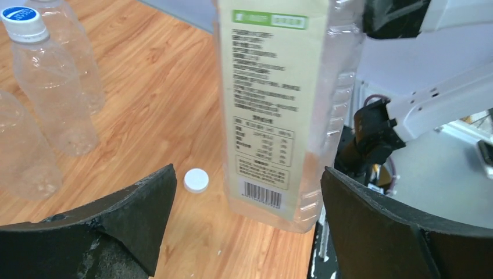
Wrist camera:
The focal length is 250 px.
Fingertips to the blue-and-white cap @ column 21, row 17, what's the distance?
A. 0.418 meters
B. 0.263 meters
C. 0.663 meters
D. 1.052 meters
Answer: B. 0.263 meters
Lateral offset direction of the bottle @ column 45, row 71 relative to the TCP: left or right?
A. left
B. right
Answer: A. left
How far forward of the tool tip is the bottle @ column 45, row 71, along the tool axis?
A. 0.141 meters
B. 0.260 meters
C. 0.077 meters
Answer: A. 0.141 meters
